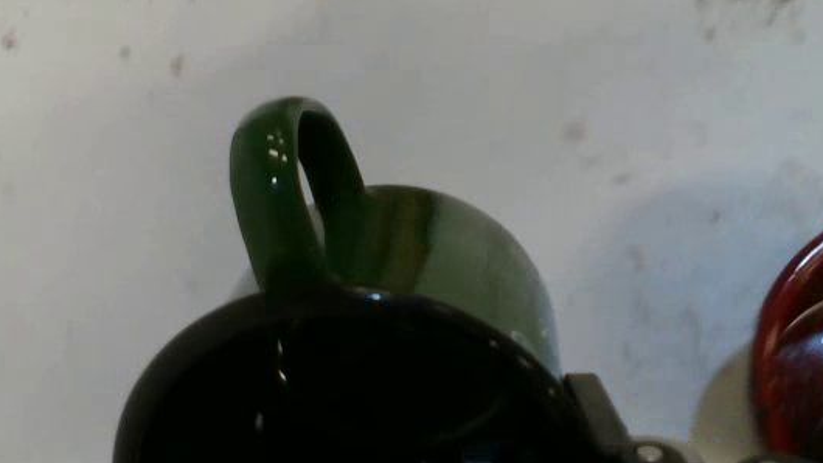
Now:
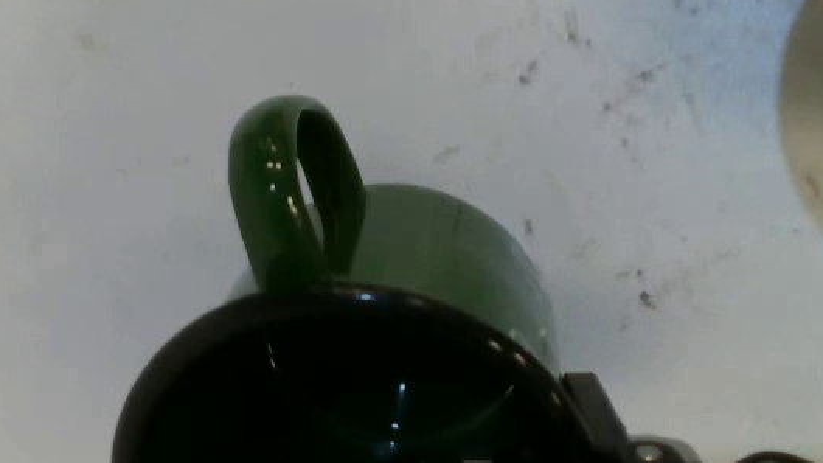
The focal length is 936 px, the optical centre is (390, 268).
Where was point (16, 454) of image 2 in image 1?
out of view
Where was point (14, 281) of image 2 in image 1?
[80, 447]
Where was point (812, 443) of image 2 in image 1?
out of view
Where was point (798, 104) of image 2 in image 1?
[702, 438]
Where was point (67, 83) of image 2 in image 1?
[163, 302]
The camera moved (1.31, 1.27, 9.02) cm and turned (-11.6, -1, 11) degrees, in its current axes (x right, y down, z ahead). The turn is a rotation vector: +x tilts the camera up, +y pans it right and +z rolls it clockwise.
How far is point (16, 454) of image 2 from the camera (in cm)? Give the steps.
In image 1: out of view, so can't triangulate
Estimated depth ≈ 32.9 cm
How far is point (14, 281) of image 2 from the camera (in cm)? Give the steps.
In image 1: (80, 447)
Lens distortion: small
Without the rotation = (80, 447) rotated by (11.6, 1, -11) degrees = (126, 308)
Shift in x = 126 - 14 = 112 px
Pixels from centre = 126 - 390 = -264 px
Depth = (focal length * move right - pixels from centre * move ahead) / shift = (936 * 1.31 - (-264) * 9.02) / 112 = (1226.16 - (-2381.28)) / 112 = 3607.44 / 112 = 32.2 cm
